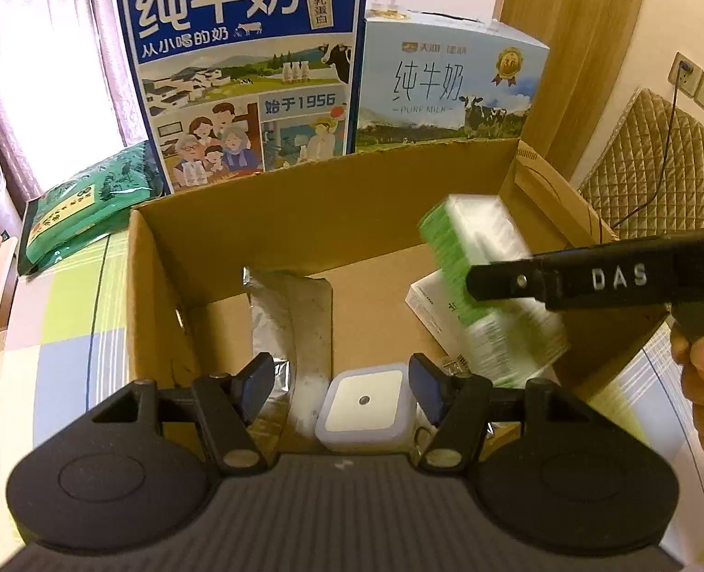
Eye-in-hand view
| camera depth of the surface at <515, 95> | 38.1 cm |
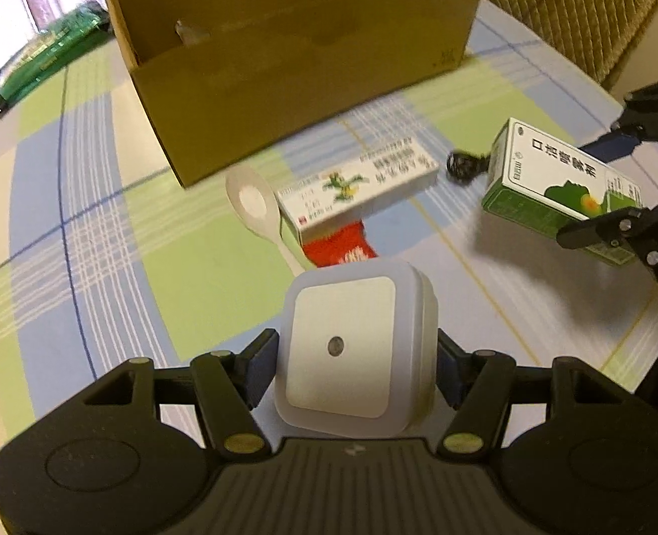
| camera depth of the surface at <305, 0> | 41.0 cm |
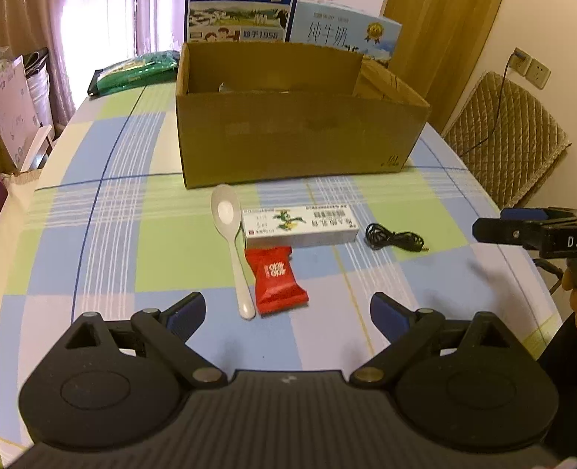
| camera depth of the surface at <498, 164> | 72.4 cm |
